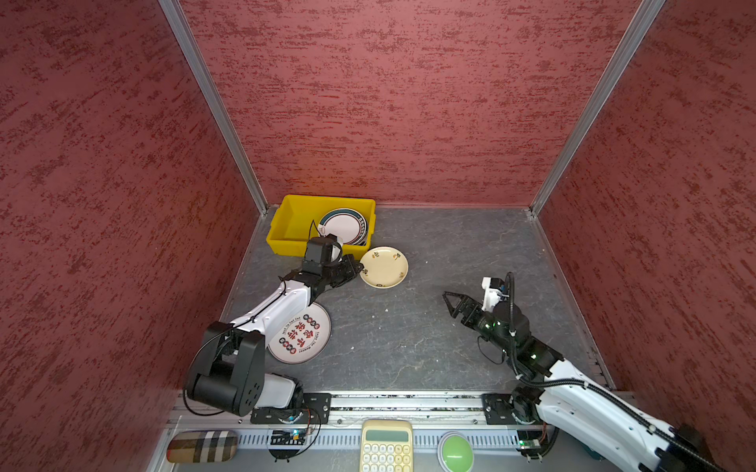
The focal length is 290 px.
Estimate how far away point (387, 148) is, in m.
1.05
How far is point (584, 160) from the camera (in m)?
1.00
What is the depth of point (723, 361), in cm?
57.5
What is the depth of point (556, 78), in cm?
87.5
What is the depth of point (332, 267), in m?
0.76
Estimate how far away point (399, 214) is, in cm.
122.9
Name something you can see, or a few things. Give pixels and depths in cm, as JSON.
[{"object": "white plate red characters", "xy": [306, 339], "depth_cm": 86.8}, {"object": "aluminium base rail", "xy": [428, 416], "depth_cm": 74.2}]
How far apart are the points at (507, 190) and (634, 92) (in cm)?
50.2
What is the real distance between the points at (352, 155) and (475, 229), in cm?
57.7
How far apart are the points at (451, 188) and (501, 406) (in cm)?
79.4
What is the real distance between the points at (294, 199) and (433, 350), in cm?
77.7
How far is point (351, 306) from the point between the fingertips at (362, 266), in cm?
15.6
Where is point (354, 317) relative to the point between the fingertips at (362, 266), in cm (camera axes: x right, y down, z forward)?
-2.7, 16.8, 3.2
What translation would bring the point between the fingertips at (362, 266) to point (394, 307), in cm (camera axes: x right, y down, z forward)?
10.4, 14.4, 6.1
